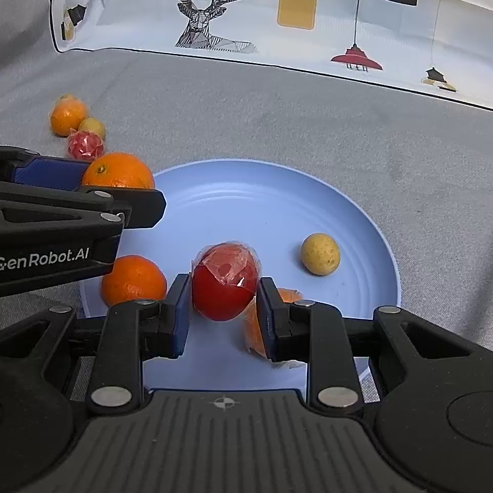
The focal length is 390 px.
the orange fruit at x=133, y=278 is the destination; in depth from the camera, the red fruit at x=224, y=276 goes farther
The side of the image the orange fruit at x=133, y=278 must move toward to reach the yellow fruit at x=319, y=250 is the right.
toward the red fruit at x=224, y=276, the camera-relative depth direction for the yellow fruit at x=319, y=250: closer
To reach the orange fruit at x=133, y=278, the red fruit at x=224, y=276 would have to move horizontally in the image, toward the left.
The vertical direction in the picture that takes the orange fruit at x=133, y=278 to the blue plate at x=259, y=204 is up.
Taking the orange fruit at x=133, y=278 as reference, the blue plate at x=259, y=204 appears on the right side in the photo.
